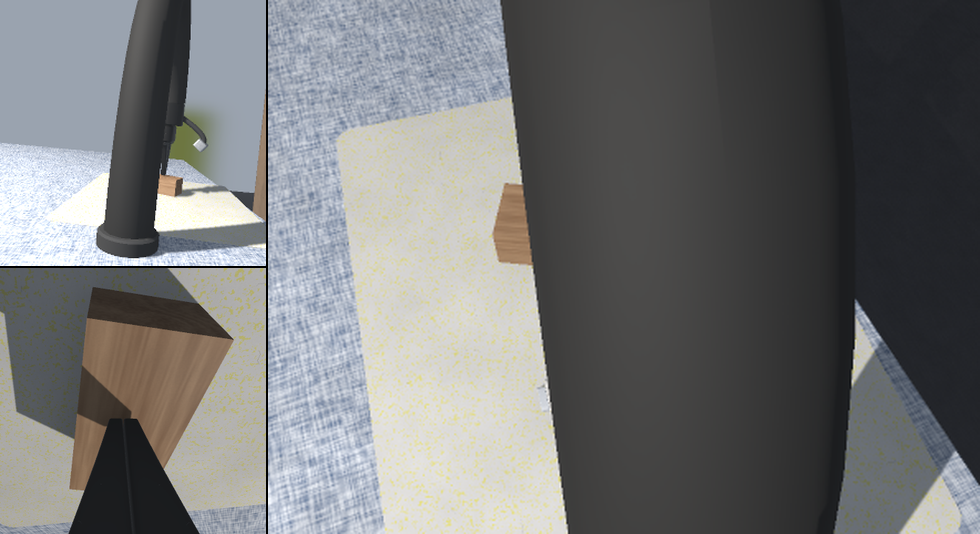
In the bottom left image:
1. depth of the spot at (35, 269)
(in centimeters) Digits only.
10.3
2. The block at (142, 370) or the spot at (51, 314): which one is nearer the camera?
block at (142, 370)
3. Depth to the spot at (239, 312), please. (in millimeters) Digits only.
129
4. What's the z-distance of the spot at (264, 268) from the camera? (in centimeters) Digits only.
11.6
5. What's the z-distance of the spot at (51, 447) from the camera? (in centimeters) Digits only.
18.4
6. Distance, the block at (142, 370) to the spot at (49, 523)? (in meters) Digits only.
0.265
